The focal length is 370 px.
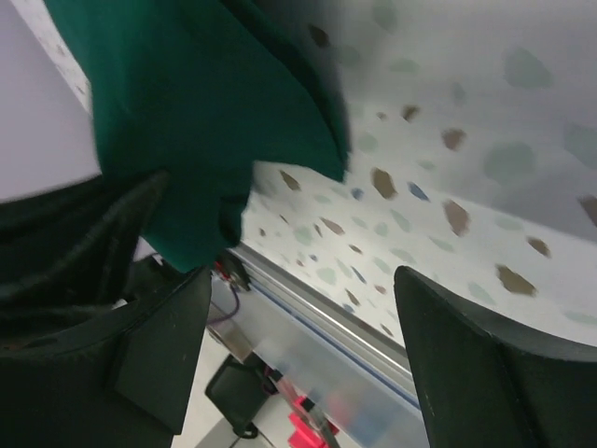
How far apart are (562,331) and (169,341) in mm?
173

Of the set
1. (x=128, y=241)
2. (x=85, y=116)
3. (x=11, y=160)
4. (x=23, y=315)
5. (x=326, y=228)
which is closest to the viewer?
(x=23, y=315)

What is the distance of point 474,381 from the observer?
3.12 inches

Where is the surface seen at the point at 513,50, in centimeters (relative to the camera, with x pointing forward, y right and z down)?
(11.0, 6.3, -5.4)

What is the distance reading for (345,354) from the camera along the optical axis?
0.423 m

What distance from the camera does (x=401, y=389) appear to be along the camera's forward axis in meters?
0.374

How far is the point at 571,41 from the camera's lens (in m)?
0.099

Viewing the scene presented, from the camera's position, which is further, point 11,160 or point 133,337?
point 11,160

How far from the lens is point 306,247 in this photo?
31.7 centimetres

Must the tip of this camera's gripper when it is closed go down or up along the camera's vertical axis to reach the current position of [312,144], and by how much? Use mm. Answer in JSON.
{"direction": "up", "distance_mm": 63}

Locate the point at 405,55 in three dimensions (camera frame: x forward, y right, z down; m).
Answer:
(0.136, 0.037, -0.065)

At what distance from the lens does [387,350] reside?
349 mm

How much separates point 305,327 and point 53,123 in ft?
1.763

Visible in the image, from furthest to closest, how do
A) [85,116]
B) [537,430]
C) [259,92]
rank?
1. [85,116]
2. [259,92]
3. [537,430]

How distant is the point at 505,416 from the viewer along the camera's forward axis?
0.067 metres

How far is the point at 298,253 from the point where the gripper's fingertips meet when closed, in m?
0.191

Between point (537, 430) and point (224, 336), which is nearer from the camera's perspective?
point (537, 430)

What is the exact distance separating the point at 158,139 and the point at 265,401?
2.305m

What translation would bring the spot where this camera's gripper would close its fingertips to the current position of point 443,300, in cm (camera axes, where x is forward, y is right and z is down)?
(-4.6, 4.0, 0.2)

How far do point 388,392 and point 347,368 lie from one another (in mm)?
69

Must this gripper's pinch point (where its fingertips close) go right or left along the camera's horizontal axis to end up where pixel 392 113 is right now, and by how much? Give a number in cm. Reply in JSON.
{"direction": "right", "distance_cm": 3.9}

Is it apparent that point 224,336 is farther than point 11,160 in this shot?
Yes

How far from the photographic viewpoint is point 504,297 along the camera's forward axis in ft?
0.598

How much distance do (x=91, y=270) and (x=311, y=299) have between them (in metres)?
0.258

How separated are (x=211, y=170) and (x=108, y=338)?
0.481ft

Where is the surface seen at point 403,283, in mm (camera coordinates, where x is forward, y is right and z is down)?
(136, 36, 20)

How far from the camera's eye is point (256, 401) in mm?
2203
